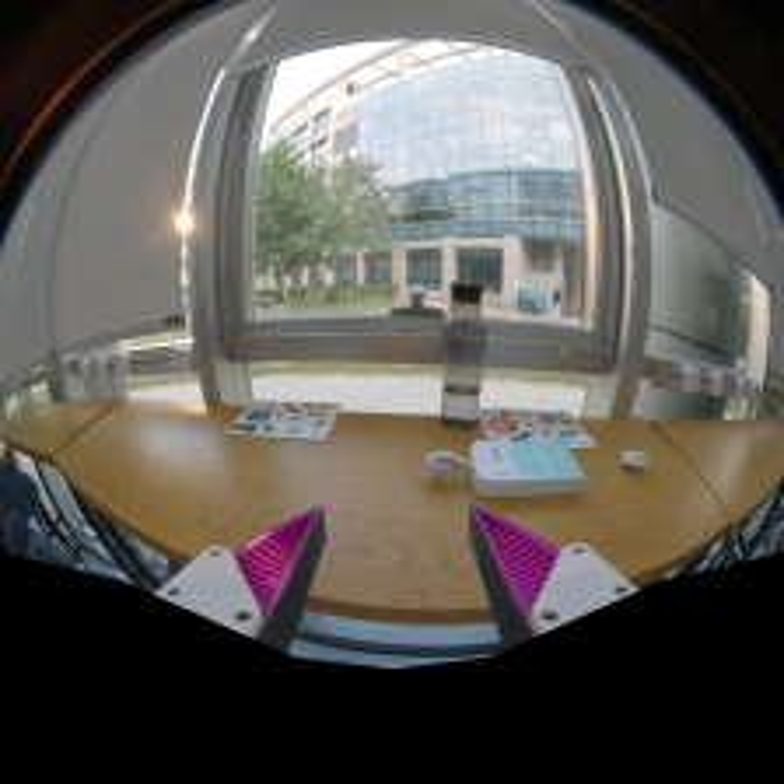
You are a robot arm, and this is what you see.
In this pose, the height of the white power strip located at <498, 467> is 1.3 inches.
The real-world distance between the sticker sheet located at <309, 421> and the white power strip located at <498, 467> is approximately 14.0 inches.
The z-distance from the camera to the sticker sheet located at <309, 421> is 22.3 inches.
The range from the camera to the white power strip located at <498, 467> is 14.9 inches.
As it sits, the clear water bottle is 9.4 inches tall.
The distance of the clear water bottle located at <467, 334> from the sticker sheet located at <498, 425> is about 7.3 inches.
